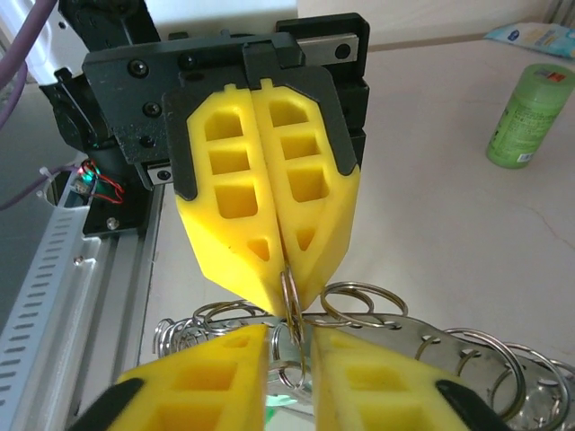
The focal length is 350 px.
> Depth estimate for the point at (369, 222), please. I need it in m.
0.380
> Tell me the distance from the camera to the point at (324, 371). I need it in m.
0.068
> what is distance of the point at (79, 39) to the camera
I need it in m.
0.312
